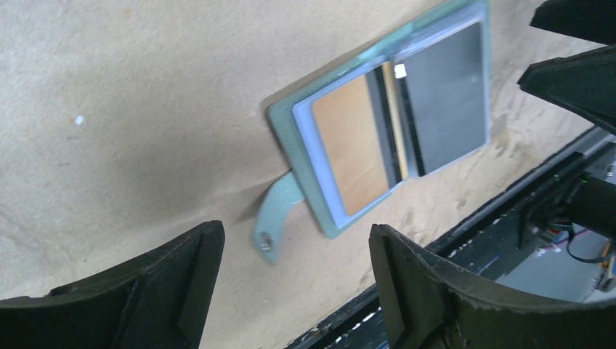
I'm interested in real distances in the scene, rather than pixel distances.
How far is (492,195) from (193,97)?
31.1 cm

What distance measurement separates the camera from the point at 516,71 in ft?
0.83

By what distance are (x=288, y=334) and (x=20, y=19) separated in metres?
0.24

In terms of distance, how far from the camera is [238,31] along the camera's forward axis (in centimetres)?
13.6

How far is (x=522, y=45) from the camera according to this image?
0.24 metres

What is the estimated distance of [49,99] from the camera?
0.11m

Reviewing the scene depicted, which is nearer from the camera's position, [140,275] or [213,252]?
[140,275]

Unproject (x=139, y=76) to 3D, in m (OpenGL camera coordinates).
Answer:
(-0.069, 0.040, -0.124)

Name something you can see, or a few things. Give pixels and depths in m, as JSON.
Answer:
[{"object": "tan-orange card", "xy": [351, 145], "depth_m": 0.183}, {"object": "grey card", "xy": [444, 102], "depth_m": 0.191}, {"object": "small strap", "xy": [274, 214], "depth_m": 0.188}]

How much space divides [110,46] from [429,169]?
0.19 metres

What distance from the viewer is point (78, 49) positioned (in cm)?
11.1

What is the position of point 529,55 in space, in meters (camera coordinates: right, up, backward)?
(0.178, 0.098, -0.253)

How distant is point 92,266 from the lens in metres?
0.15

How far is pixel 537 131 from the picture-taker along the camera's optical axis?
0.32 metres

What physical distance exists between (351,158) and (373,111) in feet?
0.10

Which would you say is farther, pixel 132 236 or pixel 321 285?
pixel 321 285

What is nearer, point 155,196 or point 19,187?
point 19,187

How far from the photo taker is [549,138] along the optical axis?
0.34m
